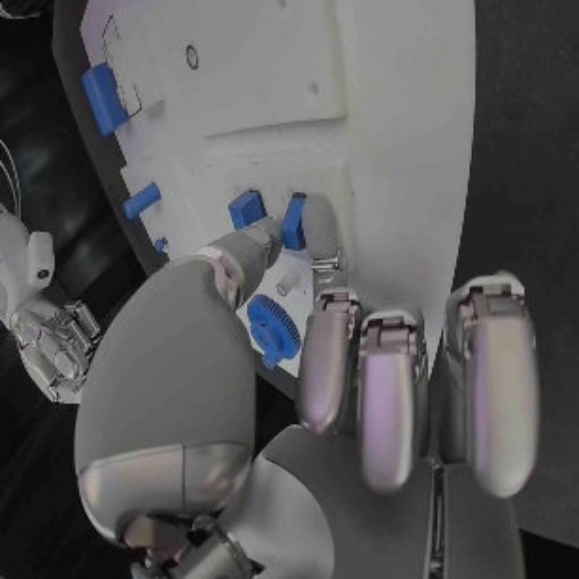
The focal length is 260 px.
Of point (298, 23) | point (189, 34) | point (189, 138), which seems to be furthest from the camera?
point (189, 138)

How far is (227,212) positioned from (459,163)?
5.81 inches

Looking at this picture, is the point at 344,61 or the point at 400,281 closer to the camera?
the point at 344,61

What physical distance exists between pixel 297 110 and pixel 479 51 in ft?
0.242

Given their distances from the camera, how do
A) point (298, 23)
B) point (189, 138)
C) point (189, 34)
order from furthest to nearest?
point (189, 138) → point (189, 34) → point (298, 23)

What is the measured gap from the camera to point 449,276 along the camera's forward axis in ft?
0.343

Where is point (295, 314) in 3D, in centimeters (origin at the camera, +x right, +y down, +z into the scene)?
(0.5, 1.6, 20.9)

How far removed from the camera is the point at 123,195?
1.442 ft

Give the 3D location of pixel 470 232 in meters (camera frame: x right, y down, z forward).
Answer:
(0.075, -0.019, 0.089)

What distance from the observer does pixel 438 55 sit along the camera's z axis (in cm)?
6.2

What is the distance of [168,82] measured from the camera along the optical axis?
0.501ft

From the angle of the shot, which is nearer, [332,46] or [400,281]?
[332,46]

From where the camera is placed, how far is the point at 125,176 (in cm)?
29.9

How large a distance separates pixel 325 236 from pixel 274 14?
8.2 cm

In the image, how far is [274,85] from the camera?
0.326ft

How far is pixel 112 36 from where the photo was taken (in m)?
0.133

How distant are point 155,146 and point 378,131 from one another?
0.221m

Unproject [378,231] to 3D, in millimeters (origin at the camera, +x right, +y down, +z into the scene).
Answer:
(43, -23, 117)

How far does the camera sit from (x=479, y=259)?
0.300 feet

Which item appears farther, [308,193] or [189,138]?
[189,138]

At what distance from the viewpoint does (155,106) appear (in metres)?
0.183

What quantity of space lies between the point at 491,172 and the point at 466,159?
0.41 inches

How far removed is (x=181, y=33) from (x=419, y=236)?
0.521 ft
